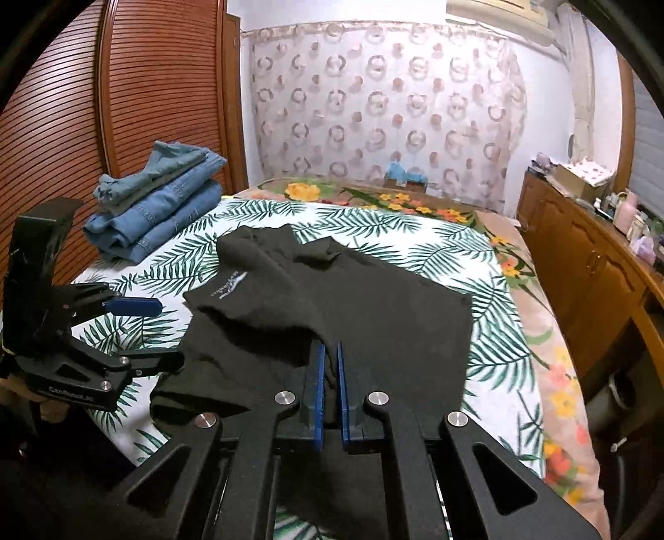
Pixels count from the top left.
Does the spot at <397, 186> fall at a range of less than 320 centimeters from the camera?
Answer:
Yes.
what is distance of the spot at <349, 239> to the camera
Reply in plain English.
Answer:
37.9 centimeters from the camera.
How far from the camera would you say the black pants seen at <374, 316> is? Reply in plain English.
Answer:
24.9 centimeters or so.
Along the viewing direction, how far away is the spot at <224, 214>? Reply in plain English.
Answer:
The spot at <224, 214> sits about 45.8 centimeters away.
Guess how far the spot at <322, 68> is from the lens. Reply in plain English.
Answer:
I'd say 152.4 centimeters.
